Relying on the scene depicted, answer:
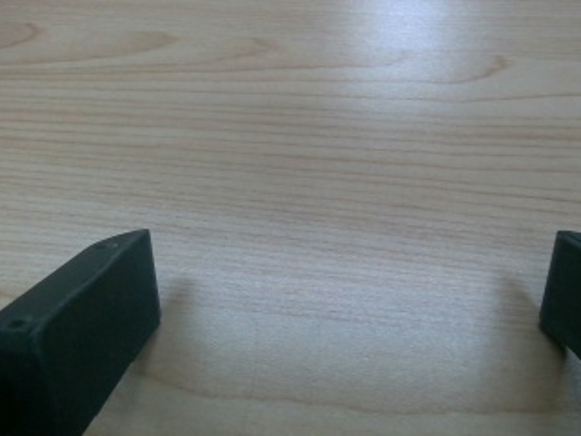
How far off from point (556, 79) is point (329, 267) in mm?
102

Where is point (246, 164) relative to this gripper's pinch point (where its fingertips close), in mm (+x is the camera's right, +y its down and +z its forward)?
(-29, -22, 6)

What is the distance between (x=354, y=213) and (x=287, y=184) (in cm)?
2.1

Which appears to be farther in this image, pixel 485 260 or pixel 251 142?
pixel 251 142

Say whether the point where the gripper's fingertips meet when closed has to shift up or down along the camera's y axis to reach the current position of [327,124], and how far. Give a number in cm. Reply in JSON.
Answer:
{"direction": "up", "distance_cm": 3.6}

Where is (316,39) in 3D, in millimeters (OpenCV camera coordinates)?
(10, -64, 140)

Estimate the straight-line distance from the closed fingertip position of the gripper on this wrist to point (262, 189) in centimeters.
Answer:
2.8

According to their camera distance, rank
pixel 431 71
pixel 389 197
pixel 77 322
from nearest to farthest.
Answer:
pixel 77 322 < pixel 389 197 < pixel 431 71

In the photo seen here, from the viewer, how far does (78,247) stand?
10.9cm

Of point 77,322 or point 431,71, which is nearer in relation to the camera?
point 77,322

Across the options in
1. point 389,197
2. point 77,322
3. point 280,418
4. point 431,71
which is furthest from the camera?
point 431,71

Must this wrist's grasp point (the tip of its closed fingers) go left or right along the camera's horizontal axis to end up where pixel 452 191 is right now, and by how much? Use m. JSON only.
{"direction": "right", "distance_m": 0.030}

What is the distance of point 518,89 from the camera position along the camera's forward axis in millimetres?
125

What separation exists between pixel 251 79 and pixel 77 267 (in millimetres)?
88

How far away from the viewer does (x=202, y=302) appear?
0.327 ft

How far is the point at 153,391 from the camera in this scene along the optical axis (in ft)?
0.299

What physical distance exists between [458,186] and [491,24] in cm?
7.3

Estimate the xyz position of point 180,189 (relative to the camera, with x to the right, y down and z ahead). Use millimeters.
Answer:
(-31, -8, 115)

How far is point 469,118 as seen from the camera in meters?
0.120

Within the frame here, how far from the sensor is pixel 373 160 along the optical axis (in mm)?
116

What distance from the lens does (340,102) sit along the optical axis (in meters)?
0.126

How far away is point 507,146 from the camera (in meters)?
0.115

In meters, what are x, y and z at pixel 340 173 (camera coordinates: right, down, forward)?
(0.015, -0.013, 0.114)

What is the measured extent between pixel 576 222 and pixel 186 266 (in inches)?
4.16

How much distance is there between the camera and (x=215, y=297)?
0.100 meters

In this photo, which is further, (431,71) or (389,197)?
(431,71)

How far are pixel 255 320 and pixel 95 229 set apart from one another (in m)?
0.052
